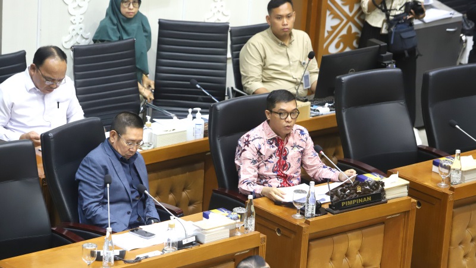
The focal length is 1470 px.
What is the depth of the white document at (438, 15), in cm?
1197.7
